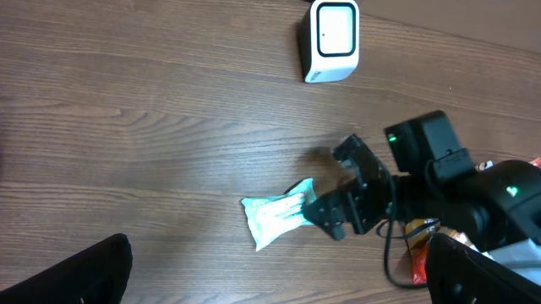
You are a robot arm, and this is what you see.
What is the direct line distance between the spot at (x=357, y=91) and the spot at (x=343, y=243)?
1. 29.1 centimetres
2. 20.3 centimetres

1. 29.1 centimetres

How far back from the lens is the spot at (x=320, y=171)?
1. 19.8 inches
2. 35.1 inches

1. 19.8 inches

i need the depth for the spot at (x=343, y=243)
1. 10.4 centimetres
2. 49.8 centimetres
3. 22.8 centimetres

2. 49.8 centimetres

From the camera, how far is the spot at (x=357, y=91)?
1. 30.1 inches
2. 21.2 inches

2. 21.2 inches

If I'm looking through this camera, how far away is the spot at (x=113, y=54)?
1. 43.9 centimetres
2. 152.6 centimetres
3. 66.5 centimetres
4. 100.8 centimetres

1. 43.9 centimetres

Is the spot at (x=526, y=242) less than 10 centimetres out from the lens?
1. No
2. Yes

1. No

